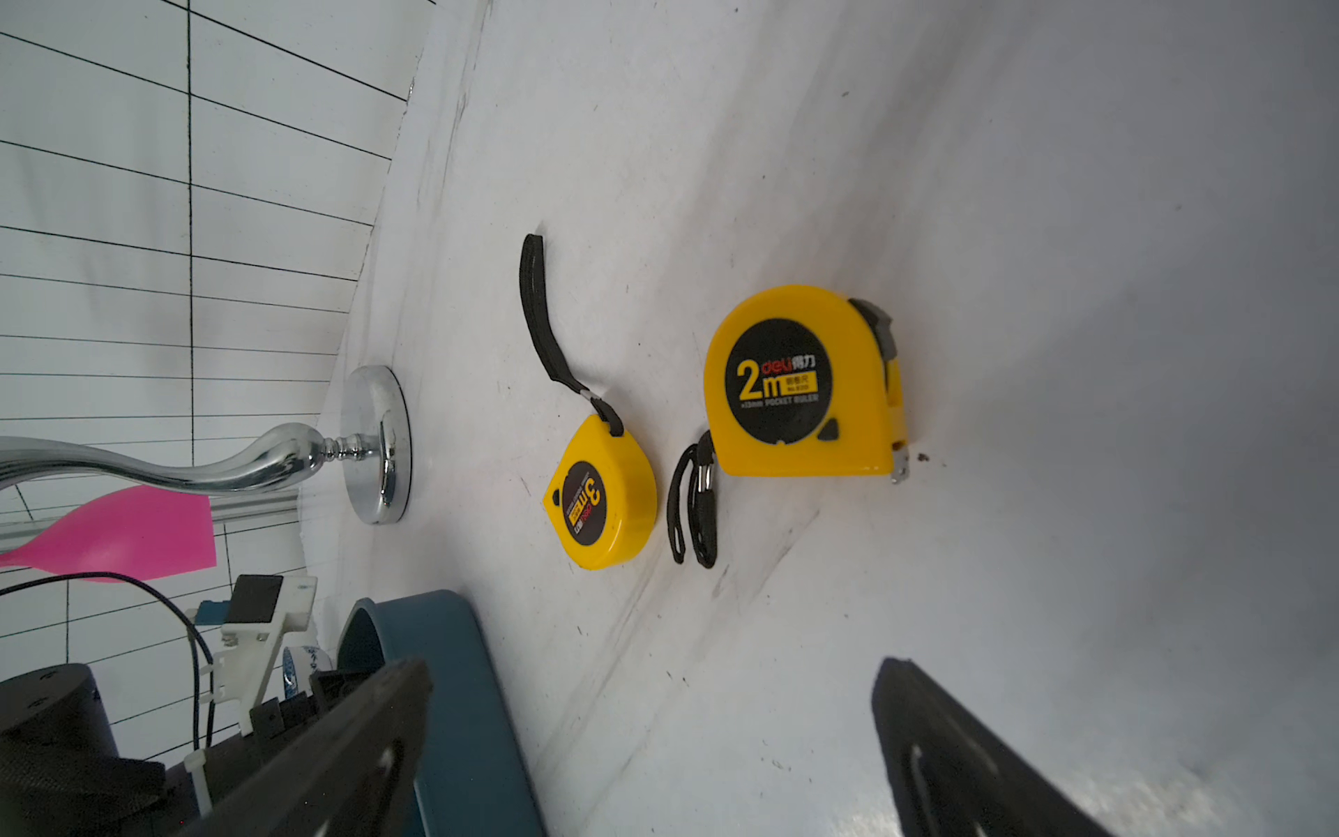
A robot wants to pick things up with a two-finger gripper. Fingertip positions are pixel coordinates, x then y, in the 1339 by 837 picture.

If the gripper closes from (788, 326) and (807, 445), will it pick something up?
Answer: No

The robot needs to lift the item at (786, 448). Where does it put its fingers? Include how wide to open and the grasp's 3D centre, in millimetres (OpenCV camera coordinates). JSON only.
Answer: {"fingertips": [[785, 255], [833, 520]], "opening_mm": 83, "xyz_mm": [52, -10, 153]}

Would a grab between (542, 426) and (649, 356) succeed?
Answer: No

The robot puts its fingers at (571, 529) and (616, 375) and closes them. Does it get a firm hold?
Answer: Yes

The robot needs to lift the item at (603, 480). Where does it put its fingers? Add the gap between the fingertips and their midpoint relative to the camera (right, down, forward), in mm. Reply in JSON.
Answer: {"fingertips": [[600, 378], [635, 581]], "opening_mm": 90, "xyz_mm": [-16, 26, 221]}

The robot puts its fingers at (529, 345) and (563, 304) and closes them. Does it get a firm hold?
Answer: Yes

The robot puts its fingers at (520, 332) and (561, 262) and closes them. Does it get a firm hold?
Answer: No

